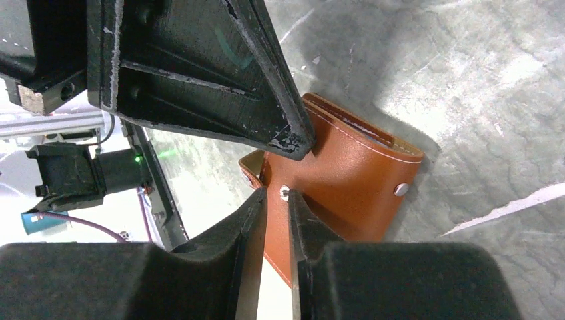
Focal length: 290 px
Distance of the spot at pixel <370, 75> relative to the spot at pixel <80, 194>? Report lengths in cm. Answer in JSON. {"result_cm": 39.9}
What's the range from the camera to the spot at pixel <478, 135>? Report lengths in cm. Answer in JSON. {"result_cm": 10.1}
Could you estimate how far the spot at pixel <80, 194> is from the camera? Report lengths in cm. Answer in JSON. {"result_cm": 37.1}
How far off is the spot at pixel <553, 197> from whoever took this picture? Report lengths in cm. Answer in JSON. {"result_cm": 8.9}
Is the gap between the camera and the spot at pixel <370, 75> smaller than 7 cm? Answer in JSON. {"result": false}
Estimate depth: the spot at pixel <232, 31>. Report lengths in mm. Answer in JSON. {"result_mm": 99}
